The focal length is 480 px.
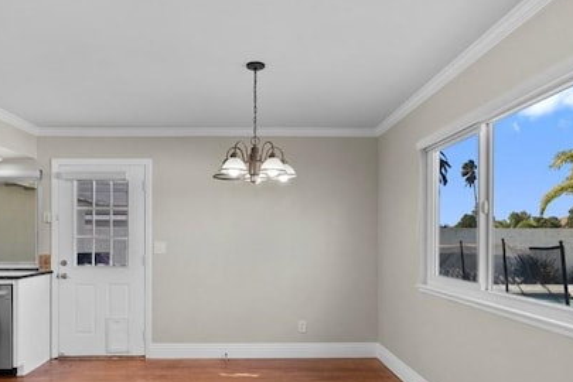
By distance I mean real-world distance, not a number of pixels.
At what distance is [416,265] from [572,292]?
66.8 inches

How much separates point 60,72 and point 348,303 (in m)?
3.42

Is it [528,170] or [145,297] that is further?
[145,297]

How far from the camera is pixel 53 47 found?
2.81m

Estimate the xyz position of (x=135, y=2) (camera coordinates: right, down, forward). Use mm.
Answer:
(-738, -909, 2333)

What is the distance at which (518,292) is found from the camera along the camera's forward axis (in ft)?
8.80

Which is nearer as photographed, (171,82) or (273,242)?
(171,82)

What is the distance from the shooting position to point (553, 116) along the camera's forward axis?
2452 millimetres

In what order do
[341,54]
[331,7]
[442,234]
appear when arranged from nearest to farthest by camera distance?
[331,7] < [341,54] < [442,234]

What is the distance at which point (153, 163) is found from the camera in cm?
487

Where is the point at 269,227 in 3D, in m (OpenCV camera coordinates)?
(-0.18, 0.38, 4.93)

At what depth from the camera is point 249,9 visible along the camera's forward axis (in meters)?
2.44

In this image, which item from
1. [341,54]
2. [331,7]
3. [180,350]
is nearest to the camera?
[331,7]

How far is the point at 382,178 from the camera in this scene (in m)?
4.95

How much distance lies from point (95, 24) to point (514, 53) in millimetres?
2197

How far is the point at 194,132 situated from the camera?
491cm

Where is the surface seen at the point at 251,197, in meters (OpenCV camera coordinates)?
(-0.38, 0.07, 4.94)

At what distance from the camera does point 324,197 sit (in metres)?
5.01

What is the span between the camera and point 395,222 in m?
4.52

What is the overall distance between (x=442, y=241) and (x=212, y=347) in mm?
2509

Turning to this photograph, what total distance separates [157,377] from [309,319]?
5.36 ft

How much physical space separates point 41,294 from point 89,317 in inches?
20.8

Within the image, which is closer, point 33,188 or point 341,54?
point 341,54
